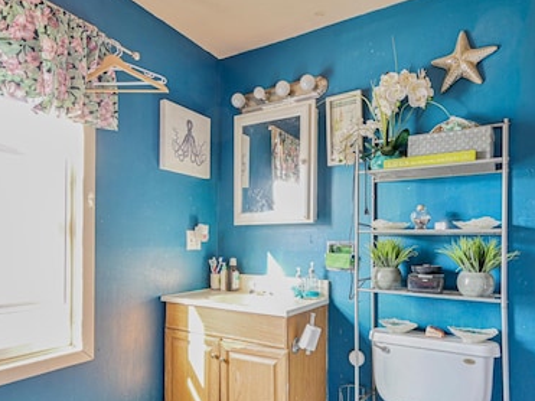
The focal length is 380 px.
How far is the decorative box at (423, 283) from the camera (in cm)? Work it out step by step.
Endpoints: (406, 283), (444, 283)
Real span ≈ 17.2 cm
Span in the image = 444 − 406 = 38 px
Depth = focal length × real span / span in the image = 380 × 17.2 / 38 = 172.0 cm
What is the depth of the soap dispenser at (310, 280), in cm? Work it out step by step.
Endpoints: (311, 262), (311, 298)
Real span ≈ 21.1 cm
Span in the image = 298 − 262 = 36 px
Depth = focal length × real span / span in the image = 380 × 21.1 / 36 = 222.7 cm
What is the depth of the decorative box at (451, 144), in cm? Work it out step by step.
Endpoints: (408, 141), (495, 141)
Real span ≈ 37.4 cm
Span in the image = 495 − 408 = 87 px
Depth = focal length × real span / span in the image = 380 × 37.4 / 87 = 163.4 cm
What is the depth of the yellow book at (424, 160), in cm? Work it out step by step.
Endpoints: (382, 165), (476, 155)
Real span ≈ 40.9 cm
Span in the image = √((476 − 382)² + (165 − 155)²) = 95 px
Depth = focal length × real span / span in the image = 380 × 40.9 / 95 = 163.6 cm
